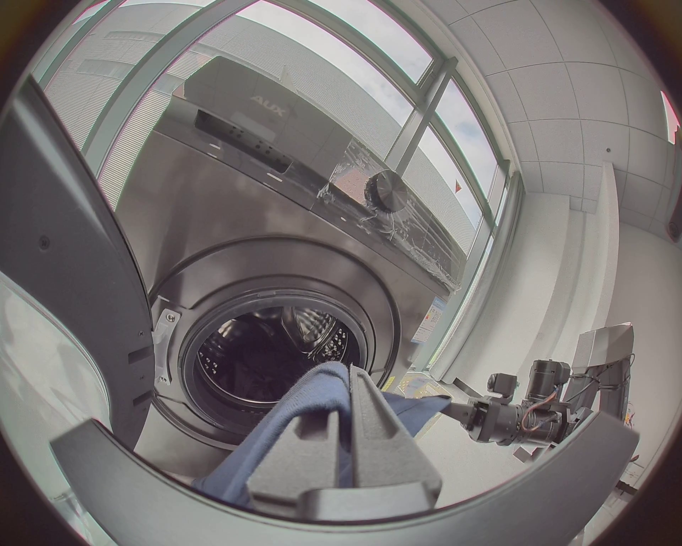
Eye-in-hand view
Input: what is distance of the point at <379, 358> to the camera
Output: 34.9 cm.
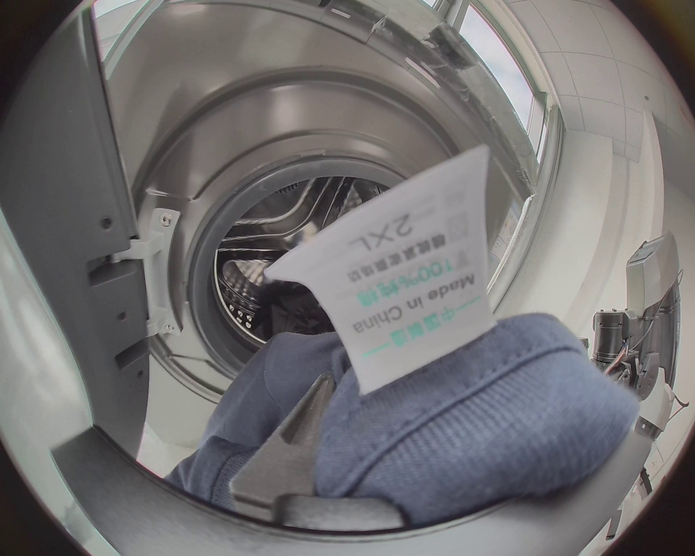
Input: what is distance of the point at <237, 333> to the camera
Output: 24.2 cm.
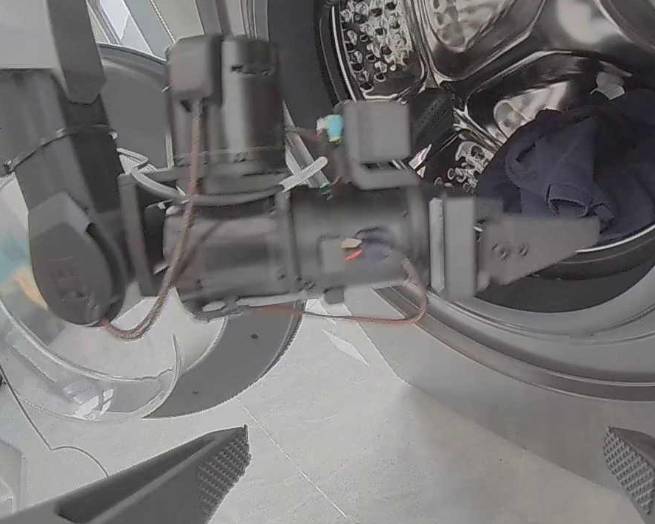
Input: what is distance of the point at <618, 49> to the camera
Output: 28.5 cm.
